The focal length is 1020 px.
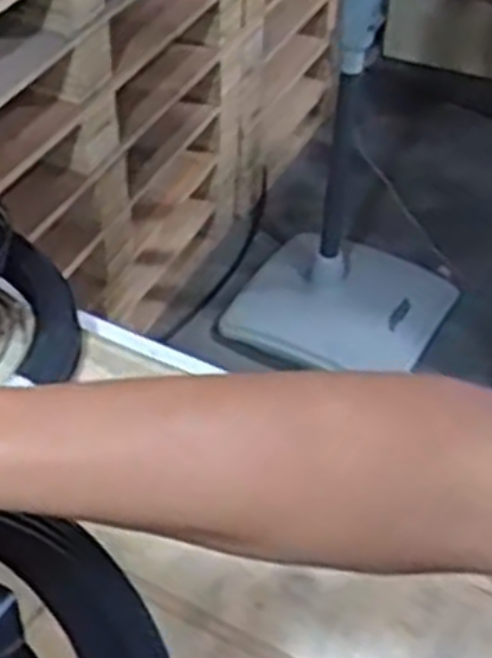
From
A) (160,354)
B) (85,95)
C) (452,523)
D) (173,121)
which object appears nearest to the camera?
(452,523)

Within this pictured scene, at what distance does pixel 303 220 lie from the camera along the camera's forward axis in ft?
8.006

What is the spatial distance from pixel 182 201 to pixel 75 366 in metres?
1.253

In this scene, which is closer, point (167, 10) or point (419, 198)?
point (167, 10)

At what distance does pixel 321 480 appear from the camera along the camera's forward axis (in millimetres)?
379

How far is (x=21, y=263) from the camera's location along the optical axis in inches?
37.12

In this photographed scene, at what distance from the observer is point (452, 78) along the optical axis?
281.2 centimetres

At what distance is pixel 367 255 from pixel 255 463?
71.16 inches

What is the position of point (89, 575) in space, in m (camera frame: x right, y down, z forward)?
(-0.075, 0.116, 0.491)

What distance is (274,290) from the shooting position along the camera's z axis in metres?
2.036

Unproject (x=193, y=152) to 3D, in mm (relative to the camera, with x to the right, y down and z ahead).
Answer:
(-106, -360, 2065)

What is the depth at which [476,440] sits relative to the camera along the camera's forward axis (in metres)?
0.389

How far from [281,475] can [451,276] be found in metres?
1.898

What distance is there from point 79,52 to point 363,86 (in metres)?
1.139

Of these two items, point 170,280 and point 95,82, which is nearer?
point 95,82

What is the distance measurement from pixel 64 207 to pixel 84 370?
30.67 inches

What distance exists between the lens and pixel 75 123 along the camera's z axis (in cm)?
153.5

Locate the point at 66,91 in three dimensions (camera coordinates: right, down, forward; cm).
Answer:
(-26.8, -35.4, 149.3)

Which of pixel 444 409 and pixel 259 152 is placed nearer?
pixel 444 409

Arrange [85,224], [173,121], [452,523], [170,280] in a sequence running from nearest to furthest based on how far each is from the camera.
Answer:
1. [452,523]
2. [85,224]
3. [173,121]
4. [170,280]

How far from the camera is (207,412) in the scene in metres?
0.394

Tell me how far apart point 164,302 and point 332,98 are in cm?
69.6

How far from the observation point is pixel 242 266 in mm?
2253
